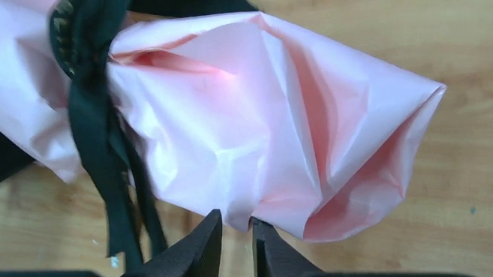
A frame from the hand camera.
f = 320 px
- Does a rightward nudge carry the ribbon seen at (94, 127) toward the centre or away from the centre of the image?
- Toward the centre.
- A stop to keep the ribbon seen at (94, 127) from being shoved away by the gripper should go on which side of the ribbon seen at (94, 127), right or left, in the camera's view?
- Left.
